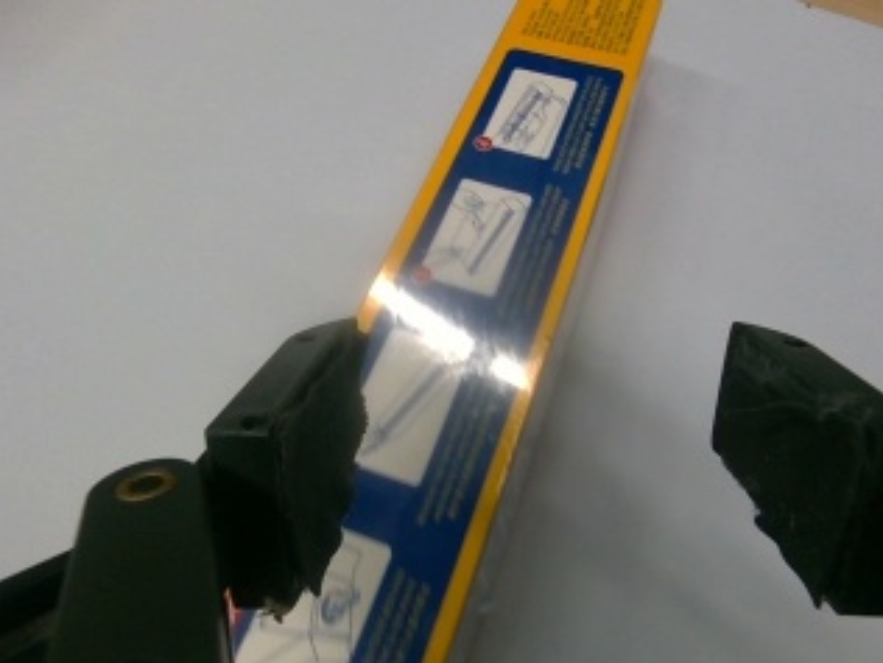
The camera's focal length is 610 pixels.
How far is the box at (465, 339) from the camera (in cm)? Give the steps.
Actual size ≈ 5.0 cm
Edges: (365, 307), (543, 364)
Apparent size = √((543 - 365)² + (364 - 307)²) = 187 px
Depth = focal length × actual size / apparent size = 610 × 5.0 / 187 = 16.3 cm
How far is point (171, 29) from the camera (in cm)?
30.5
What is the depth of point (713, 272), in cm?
23.1
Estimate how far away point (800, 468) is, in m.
0.08
